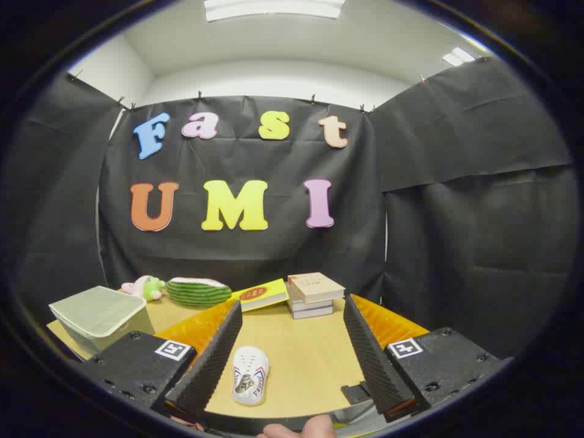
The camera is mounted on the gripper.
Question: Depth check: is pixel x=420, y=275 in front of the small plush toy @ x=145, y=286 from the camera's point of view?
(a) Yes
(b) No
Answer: b

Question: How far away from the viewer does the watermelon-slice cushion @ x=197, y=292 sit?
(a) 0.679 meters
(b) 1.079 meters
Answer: a

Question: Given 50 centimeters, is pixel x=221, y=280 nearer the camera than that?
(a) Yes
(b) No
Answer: b

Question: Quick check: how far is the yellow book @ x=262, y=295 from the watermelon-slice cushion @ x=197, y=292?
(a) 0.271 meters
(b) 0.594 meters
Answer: a

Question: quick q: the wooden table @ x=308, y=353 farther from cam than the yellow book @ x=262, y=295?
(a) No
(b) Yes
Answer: a

